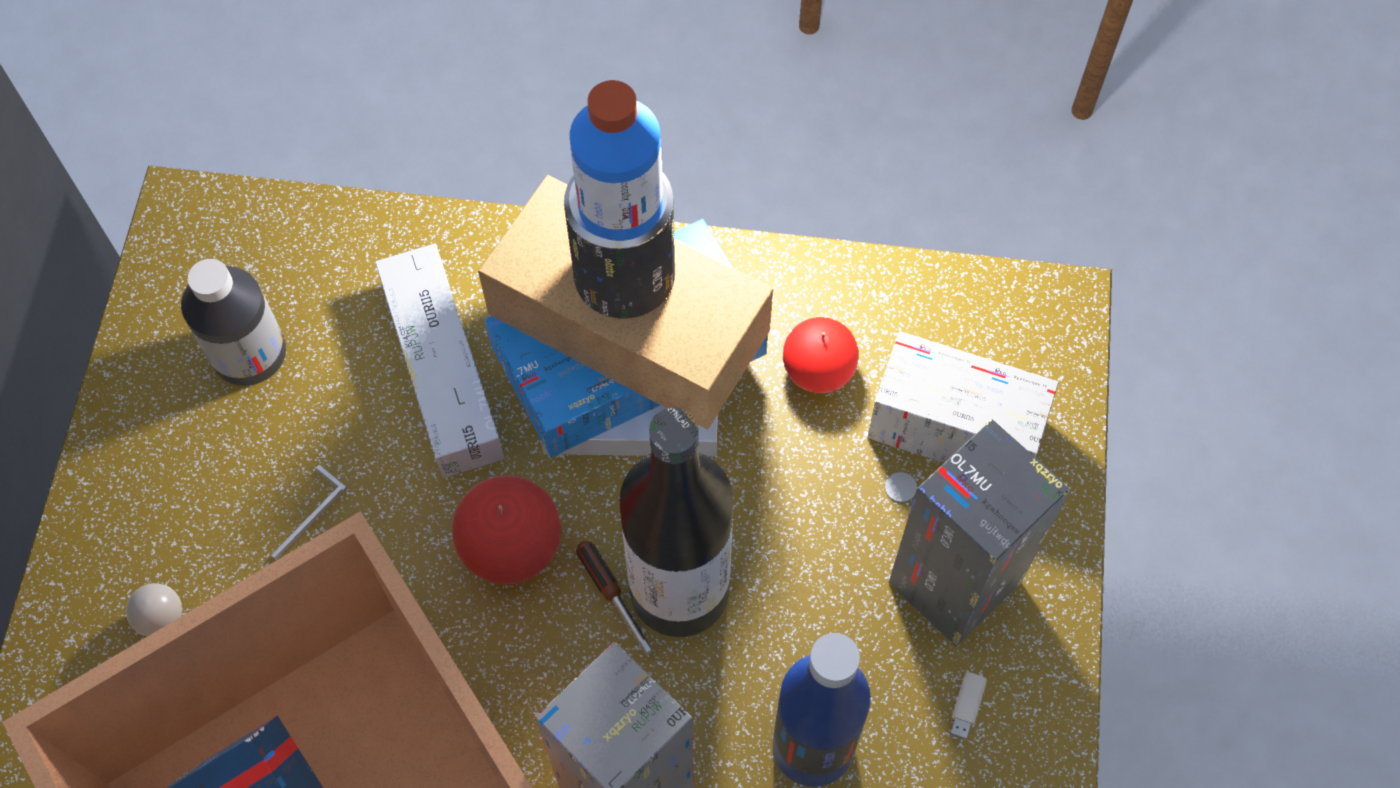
- Need depth of the bottle at column 821, row 712 from the camera.
Options: 1.10m | 0.45m | 1.73m | 0.71m
- 1.10m
- Need depth of the box at column 439, row 361 from the camera.
Options: 2.26m | 3.79m | 0.81m | 1.35m
- 1.35m
- Need depth of the surface at column 32, row 786 from the camera.
Options: 0.65m | 4.58m | 2.40m | 1.25m
- 1.25m
- Need depth of the surface at column 695, row 137 from the camera.
Options: 2.25m | 0.34m | 1.19m | 0.63m
- 2.25m
- Need depth of the surface at column 254, row 716 from the camera.
Options: 2.11m | 1.27m
- 1.27m
- Need depth of the surface at column 842, row 18 from the camera.
Options: 1.29m | 2.33m
- 2.33m
